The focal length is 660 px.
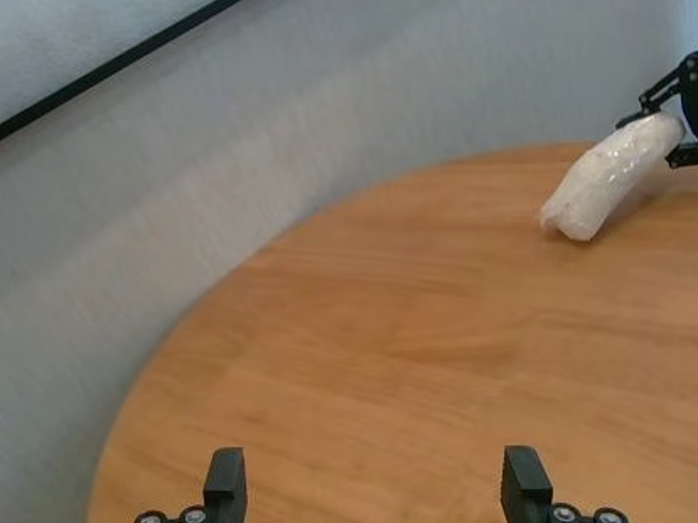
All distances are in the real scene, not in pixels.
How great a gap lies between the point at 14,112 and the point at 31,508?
0.386 metres

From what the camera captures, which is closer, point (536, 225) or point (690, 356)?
point (690, 356)

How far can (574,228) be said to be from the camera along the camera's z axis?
529 mm

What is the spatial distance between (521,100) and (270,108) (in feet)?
1.373

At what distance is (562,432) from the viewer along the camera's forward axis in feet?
1.340

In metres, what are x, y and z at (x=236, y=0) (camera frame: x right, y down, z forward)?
(-0.105, -0.243, 0.618)

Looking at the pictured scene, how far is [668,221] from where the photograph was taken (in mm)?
527

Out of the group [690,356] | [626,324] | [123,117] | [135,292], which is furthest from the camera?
[135,292]

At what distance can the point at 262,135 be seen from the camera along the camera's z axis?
2.306ft

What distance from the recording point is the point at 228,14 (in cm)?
64.3

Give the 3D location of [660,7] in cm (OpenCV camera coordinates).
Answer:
(51.3, -41.8, 110.6)

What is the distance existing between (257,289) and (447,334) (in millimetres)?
232

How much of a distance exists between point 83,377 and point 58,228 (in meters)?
0.153

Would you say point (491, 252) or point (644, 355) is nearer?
point (644, 355)

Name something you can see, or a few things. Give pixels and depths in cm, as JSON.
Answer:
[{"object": "sandbag", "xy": [604, 181], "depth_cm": 52.1}]

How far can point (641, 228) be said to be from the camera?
532mm

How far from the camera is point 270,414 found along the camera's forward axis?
0.516 metres

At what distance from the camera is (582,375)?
1.435ft
